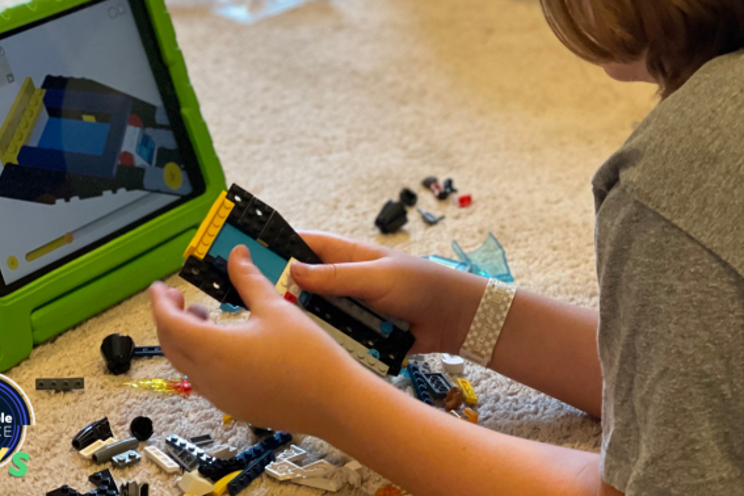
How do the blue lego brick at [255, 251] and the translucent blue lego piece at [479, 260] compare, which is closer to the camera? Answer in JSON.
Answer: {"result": "blue lego brick"}
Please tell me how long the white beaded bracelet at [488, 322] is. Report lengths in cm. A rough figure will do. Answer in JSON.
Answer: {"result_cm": 5}
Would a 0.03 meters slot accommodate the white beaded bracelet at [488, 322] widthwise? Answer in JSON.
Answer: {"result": true}
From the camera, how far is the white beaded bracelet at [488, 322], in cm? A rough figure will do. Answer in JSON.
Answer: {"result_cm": 74}
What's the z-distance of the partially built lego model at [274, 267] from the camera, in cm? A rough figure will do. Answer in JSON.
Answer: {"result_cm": 71}
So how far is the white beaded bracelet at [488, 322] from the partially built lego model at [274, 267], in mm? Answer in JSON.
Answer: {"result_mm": 137}
